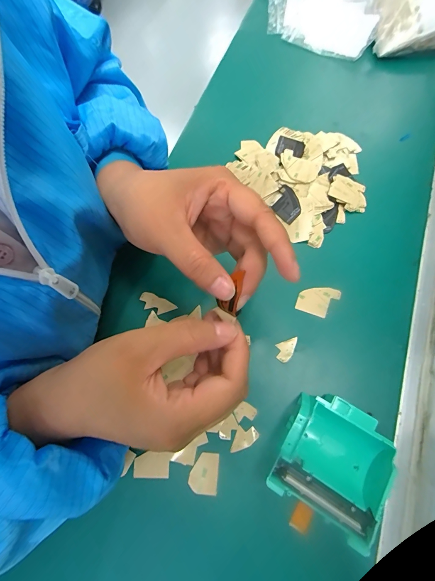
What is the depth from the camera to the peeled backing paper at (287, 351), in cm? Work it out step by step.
Opposite edges: (296, 336), (279, 361)
Real size across the line of sight ≈ 2.8 cm
Apparent size = √((296 − 279)² + (361 − 336)²) = 30 px
Focal length ≈ 290 px
Depth = focal length × real size ÷ apparent size = 290 × 2.8 ÷ 30 = 27.1 cm
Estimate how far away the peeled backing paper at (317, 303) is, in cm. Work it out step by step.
Opposite edges: (296, 299), (339, 299)
Real size across the line of sight ≈ 4.2 cm
Apparent size = 339 − 296 = 43 px
Depth = focal length × real size ÷ apparent size = 290 × 4.2 ÷ 43 = 28.3 cm
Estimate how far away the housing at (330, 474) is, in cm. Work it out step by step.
Opposite edges: (301, 394), (366, 556)
Real size across the line of sight ≈ 13.2 cm
Apparent size = √((366 − 301)² + (556 − 394)²) = 175 px
Depth = focal length × real size ÷ apparent size = 290 × 13.2 ÷ 175 = 21.9 cm
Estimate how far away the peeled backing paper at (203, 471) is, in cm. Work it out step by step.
Opposite edges: (203, 452), (203, 495)
Real size across the line of sight ≈ 3.5 cm
Apparent size = 495 − 452 = 43 px
Depth = focal length × real size ÷ apparent size = 290 × 3.5 ÷ 43 = 23.6 cm
